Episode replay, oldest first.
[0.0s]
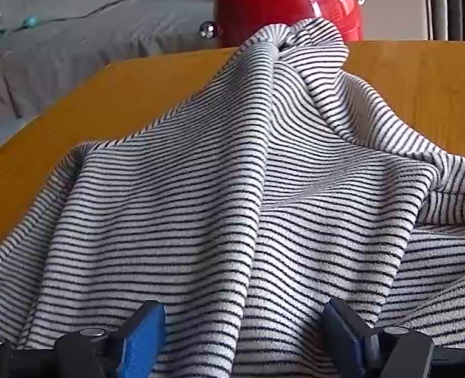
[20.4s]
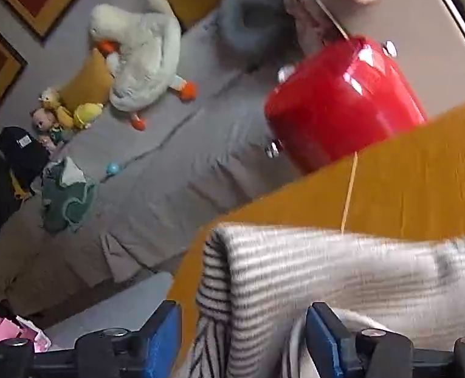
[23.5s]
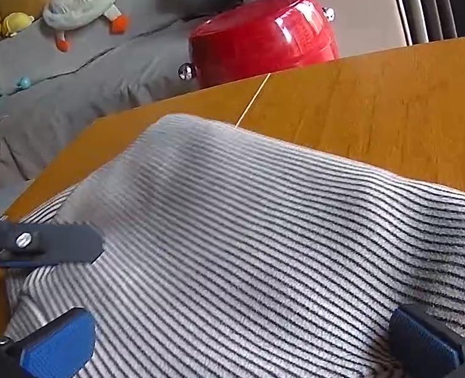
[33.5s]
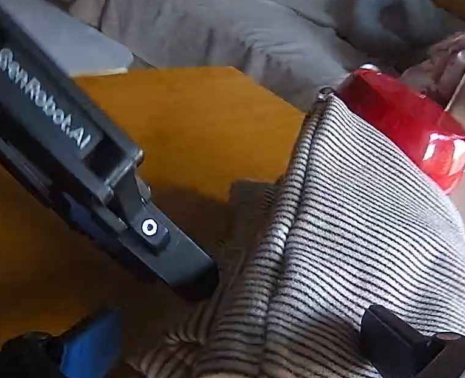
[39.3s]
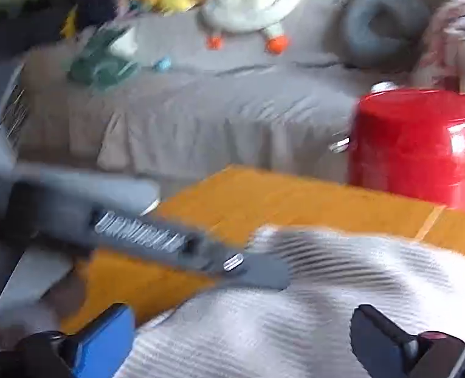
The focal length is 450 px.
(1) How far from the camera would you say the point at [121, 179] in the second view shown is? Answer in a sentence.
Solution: Measured from the camera, the point at [121, 179] in the second view shown is 1883 mm away.
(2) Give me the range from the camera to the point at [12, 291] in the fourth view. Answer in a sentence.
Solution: Along the camera's viewing axis, the point at [12, 291] in the fourth view is 189 mm out.
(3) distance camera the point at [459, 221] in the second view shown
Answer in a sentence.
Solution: The distance between the lens and the point at [459, 221] in the second view shown is 308 mm.
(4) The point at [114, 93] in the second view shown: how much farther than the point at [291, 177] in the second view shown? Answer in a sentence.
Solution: Measured from the camera, the point at [114, 93] in the second view shown sits behind the point at [291, 177] in the second view shown by 767 mm.
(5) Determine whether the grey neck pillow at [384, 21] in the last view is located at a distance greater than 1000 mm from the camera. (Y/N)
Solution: Y
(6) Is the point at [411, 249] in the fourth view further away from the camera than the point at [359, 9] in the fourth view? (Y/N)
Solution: N
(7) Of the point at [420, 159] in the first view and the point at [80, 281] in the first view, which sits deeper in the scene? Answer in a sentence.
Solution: As for the point at [420, 159] in the first view and the point at [80, 281] in the first view, the farther away is the point at [420, 159] in the first view.
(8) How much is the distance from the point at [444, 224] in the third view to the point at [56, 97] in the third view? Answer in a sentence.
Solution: The segment joining the point at [444, 224] in the third view and the point at [56, 97] in the third view has a length of 1429 mm.
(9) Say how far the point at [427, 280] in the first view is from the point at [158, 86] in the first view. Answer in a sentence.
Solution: From the point at [427, 280] in the first view to the point at [158, 86] in the first view it is 369 mm.
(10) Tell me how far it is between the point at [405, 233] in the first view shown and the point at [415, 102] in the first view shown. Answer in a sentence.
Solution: The estimated distance from the point at [415, 102] in the first view shown to the point at [405, 233] in the first view shown is 191 mm.
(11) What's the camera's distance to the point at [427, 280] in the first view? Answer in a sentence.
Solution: The point at [427, 280] in the first view sits 151 mm from the camera.
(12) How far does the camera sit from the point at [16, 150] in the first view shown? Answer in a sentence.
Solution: Measured from the camera, the point at [16, 150] in the first view shown is 410 mm away.
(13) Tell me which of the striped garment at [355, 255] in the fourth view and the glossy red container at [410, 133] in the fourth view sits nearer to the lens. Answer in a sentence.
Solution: The striped garment at [355, 255] in the fourth view and the glossy red container at [410, 133] in the fourth view differ in depth, and the closer of them is the striped garment.
